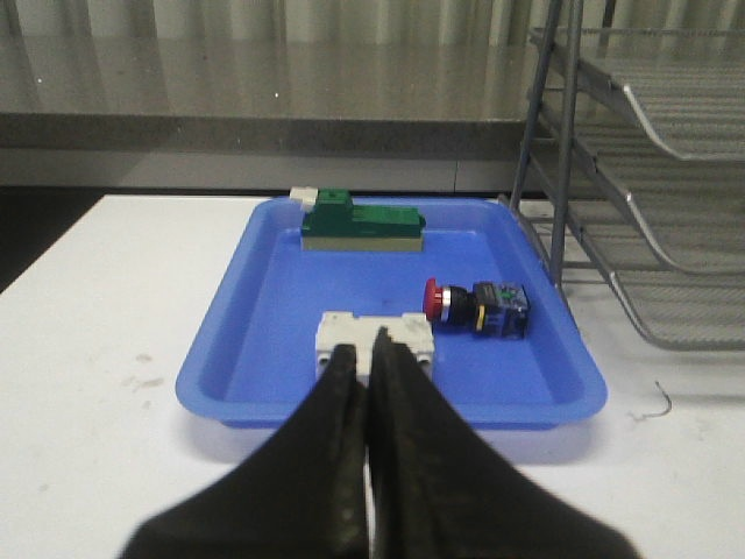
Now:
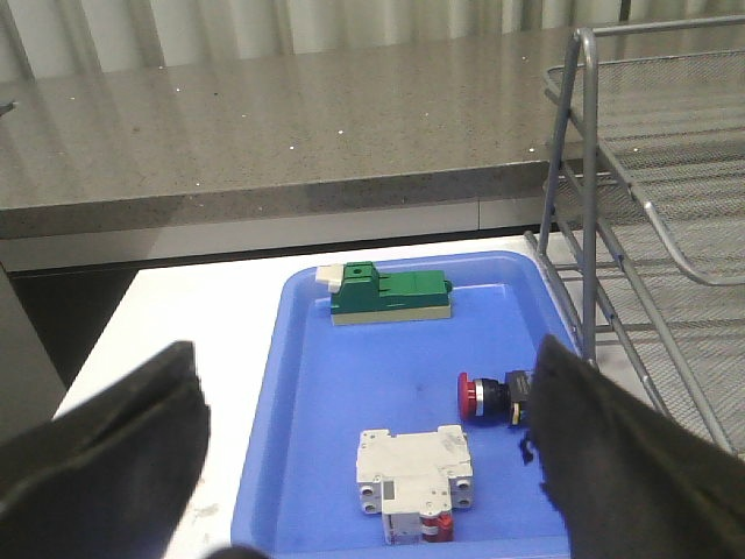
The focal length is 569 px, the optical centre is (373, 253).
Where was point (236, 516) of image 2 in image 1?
[183, 370]
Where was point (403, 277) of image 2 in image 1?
[377, 210]
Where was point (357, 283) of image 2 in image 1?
[332, 204]
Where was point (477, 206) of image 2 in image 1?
[455, 166]
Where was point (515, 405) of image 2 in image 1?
[480, 308]
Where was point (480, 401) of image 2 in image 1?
[446, 305]
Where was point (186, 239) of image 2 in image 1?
[159, 167]
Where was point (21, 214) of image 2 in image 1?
out of view
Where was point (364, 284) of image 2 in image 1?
[339, 206]
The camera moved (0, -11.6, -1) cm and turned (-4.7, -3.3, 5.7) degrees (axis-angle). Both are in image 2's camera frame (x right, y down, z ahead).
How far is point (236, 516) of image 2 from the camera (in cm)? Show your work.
Match in image 1: (183, 370)
Lens distortion: small
Without the rotation = (183, 370) rotated by (4.7, 3.3, -5.7) degrees = (231, 337)
Parallax in y = 337 - 516 = -179 px
Pixels from centre = 337 - 253 = 84 px
Depth = (focal length × move down - pixels from centre × move ahead) / parallax = (569 × (-11.6) - 84 × (-1)) / (-179) = (-6600.4 - (-84)) / (-179) = -6516.4 / (-179) = 36.4 cm
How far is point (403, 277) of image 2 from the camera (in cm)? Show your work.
Match in image 1: (377, 210)
Lens distortion: small
Without the rotation = (377, 210) rotated by (4.7, 3.3, -5.7) degrees = (403, 161)
Parallax in y = 161 - 277 = -116 px
Pixels from centre = 161 - 253 = -92 px
Depth = (focal length × move down - pixels from centre × move ahead) / parallax = (569 × (-11.6) - (-92) × (-1)) / (-116) = (-6600.4 - 92) / (-116) = -6692.4 / (-116) = 57.7 cm
